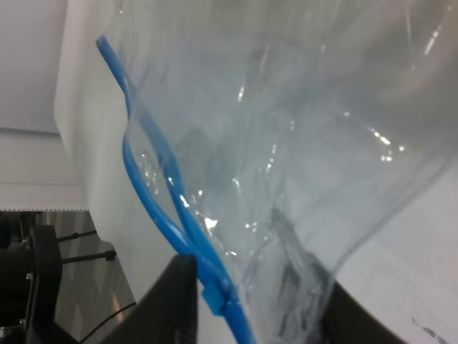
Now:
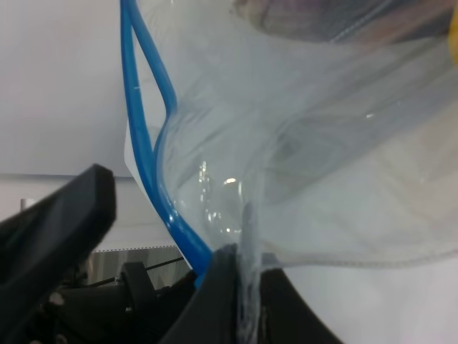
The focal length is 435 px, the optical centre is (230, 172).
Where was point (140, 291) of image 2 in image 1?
[44, 258]
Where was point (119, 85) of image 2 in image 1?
[50, 31]
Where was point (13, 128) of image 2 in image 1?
out of view
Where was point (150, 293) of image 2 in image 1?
[55, 260]
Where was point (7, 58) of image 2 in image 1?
out of view
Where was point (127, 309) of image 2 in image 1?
[28, 276]
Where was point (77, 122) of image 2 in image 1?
[3, 69]
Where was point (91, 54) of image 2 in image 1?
out of view
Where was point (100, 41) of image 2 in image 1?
out of view
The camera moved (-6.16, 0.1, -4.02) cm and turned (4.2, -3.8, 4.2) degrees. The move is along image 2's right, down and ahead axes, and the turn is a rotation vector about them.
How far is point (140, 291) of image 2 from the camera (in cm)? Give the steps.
Same point in image 1: (44, 258)
Lens distortion: small
With the camera's turn undone = (44, 258) rotated by (-4.2, 3.8, -4.2) degrees = (82, 301)
Disparity in x = 82 - 140 = -58 px
Pixels from centre = 82 - 230 = -148 px
Depth = (focal length · move right - pixels from centre · move ahead) / disparity = (435 · (-6.16) - (-148) · (-4.02)) / (-58) = (-2679.6 - 594.96) / (-58) = -3274.56 / (-58) = 56.5 cm
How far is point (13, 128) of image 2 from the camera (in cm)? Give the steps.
Same point in image 1: out of view, so can't triangulate
Depth by eye ≈ 83.0 cm
